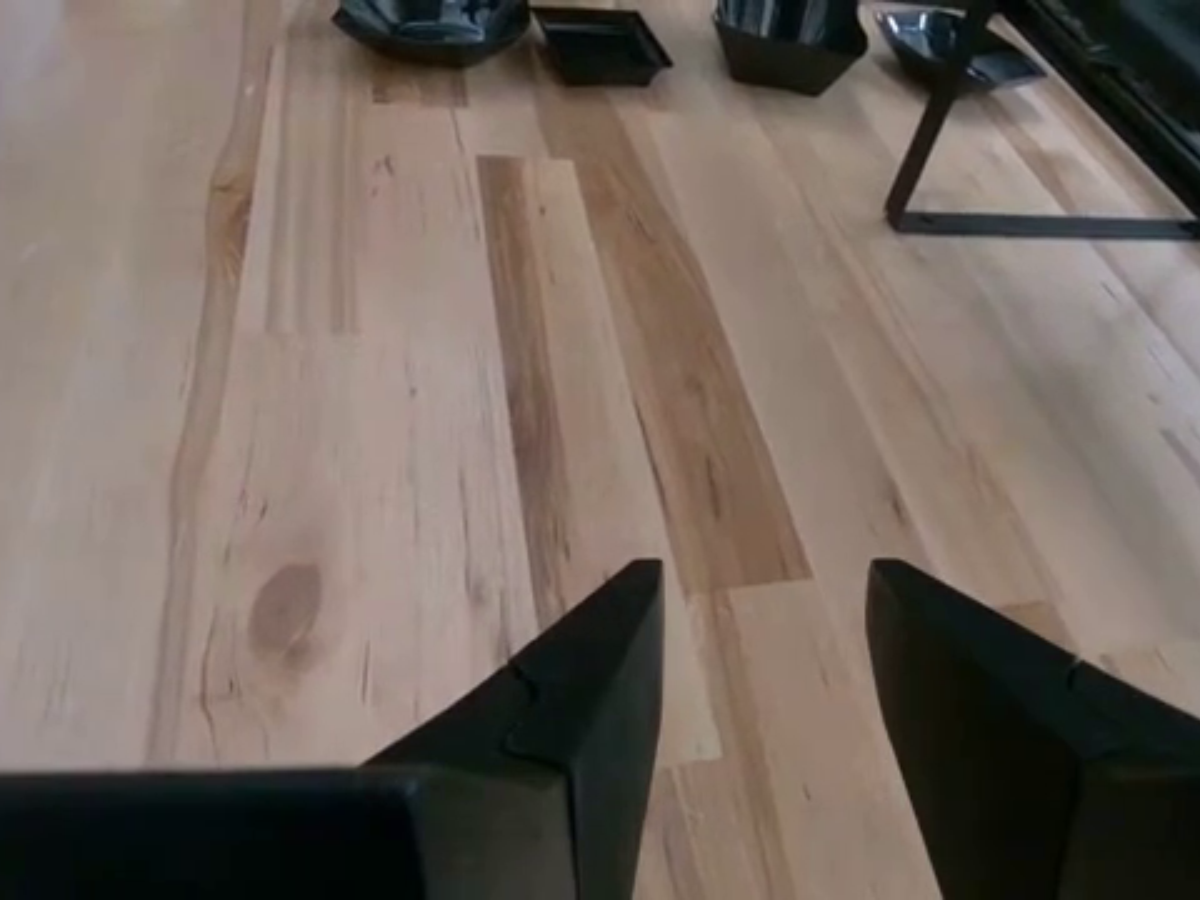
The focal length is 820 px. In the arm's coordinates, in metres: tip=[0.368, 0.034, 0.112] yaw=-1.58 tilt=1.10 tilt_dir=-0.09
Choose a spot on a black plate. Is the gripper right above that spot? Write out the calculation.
Black plate: pixel (603, 48)
Spot straight below the gripper: (676, 869)
Offset right in the image ≈ -0.055 m
Offset up in the image ≈ 0.390 m
Image right, in the arm's axes = (cos(yaw), sin(yaw)) = (cos(-1.58), sin(-1.58)) = (-0.009, -1.000)
Image up, in the arm's axes = (-sin(yaw), cos(yaw)) = (1.000, -0.009)
Move = offset right · image right + offset up · image up = -0.055 · (-0.009, -1.000) + 0.390 · (1.000, -0.009) = (0.390, 0.051) m
Goal = tip + move = (0.368, 0.034) + (0.390, 0.051) = (0.758, 0.085) m
Distance to move = √(0.390² + 0.051²) = 0.393 m
Lined up (within 0.02 m)? 0.393 ≥ 0.02, so no
